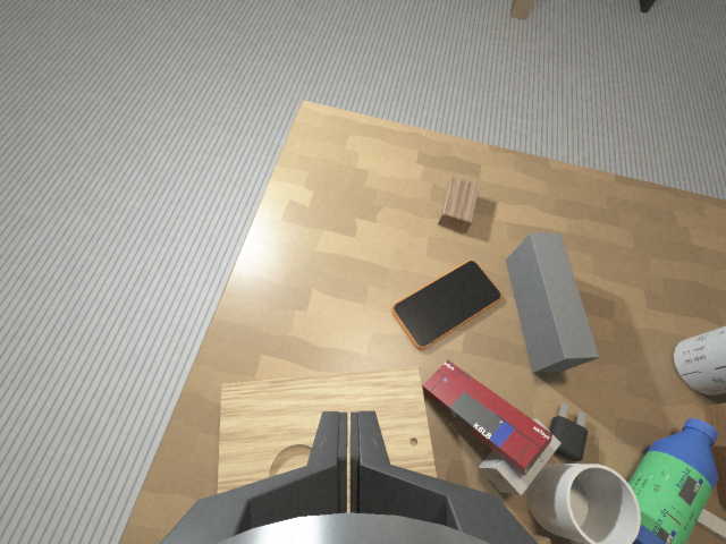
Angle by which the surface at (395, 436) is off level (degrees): 0 degrees
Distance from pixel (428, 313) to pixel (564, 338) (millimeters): 159 mm
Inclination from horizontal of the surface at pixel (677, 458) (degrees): 41 degrees
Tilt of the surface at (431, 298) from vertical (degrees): 90 degrees
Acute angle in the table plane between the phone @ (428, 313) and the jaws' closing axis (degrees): 32 degrees
